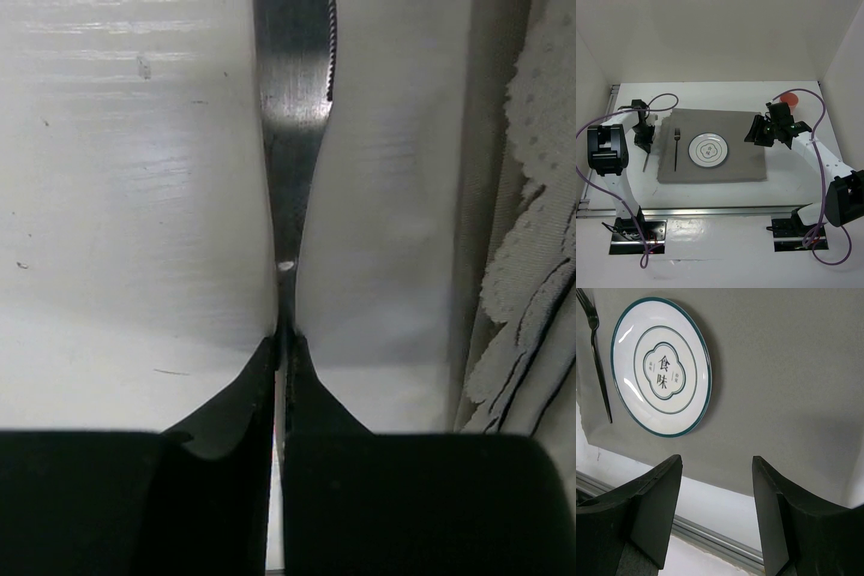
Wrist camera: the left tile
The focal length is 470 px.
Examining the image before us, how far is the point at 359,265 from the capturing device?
123mm

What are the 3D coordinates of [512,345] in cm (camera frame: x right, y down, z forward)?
(5.8, 1.5, 11.9)

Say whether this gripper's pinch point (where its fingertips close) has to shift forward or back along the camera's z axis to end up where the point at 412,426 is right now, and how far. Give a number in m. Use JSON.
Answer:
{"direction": "forward", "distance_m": 0.035}

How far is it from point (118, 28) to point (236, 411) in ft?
0.235

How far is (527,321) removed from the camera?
0.379 feet

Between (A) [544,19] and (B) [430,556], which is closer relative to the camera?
(B) [430,556]

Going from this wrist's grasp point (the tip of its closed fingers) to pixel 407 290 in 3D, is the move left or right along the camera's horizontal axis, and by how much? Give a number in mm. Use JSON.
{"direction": "right", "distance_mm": 34}

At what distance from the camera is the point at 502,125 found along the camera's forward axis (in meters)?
0.092

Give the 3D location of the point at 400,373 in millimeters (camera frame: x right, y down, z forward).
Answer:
(38, 29, 158)

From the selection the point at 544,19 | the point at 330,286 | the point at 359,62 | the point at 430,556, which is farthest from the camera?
the point at 330,286

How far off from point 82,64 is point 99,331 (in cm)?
7.9

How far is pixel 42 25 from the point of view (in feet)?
0.271

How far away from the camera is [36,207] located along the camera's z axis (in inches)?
4.33

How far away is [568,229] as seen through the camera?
9.6cm

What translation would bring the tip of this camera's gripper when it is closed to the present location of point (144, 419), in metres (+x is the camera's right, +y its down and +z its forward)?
(-0.053, 0.032, 0.030)

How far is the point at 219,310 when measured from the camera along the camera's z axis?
135mm

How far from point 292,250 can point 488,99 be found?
0.181 ft

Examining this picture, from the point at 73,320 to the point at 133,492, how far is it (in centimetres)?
11.9

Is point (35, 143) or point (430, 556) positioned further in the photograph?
point (35, 143)

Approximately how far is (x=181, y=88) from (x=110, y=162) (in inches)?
0.94

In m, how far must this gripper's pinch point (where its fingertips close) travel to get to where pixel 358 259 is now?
0.042

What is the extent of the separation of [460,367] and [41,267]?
0.426ft

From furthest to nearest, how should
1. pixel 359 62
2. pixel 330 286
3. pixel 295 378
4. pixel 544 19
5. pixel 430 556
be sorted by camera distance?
pixel 330 286
pixel 295 378
pixel 359 62
pixel 544 19
pixel 430 556

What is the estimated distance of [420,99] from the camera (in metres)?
0.091

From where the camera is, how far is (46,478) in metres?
0.032

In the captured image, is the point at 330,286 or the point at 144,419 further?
the point at 144,419

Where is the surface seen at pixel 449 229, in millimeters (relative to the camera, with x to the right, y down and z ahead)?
(40, -14, 114)
